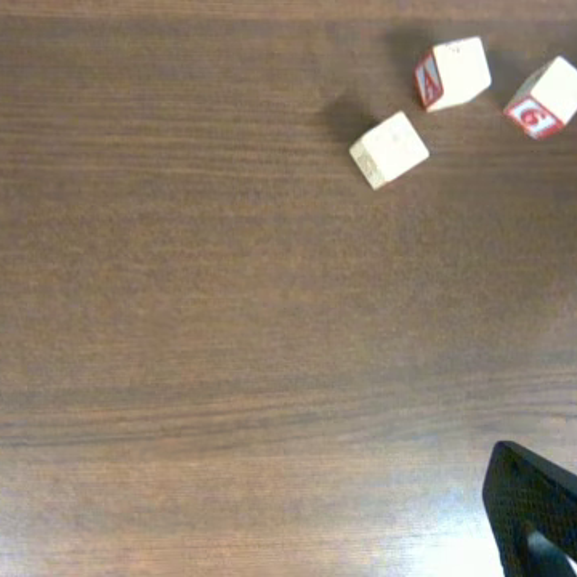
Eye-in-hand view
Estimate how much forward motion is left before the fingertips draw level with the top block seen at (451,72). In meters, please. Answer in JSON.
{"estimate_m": 0.265}

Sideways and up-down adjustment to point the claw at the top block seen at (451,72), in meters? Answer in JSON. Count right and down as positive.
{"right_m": 0.130, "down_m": -0.053}

